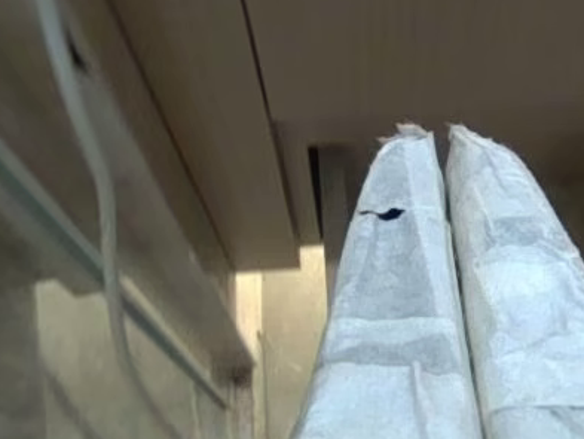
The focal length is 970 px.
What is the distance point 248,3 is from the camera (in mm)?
448

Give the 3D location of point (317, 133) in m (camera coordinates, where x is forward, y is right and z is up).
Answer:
(0.624, 0.014, 0.055)

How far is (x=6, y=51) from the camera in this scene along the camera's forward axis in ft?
1.183

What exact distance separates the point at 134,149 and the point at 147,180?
1.42 inches

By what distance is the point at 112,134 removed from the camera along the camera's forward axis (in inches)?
17.90

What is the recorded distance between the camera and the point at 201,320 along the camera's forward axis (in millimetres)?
775

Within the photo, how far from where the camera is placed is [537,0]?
0.456 metres

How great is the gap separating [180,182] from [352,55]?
5.81 inches

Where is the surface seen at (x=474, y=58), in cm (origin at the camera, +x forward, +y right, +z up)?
(51.0, 9.6, 8.6)

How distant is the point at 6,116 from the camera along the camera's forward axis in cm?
37.5

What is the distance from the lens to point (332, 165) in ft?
2.230

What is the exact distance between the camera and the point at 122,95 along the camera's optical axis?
1.464ft

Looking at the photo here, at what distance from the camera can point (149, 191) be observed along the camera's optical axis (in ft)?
1.714

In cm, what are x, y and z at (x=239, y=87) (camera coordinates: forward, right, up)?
(52.3, -3.0, 7.1)
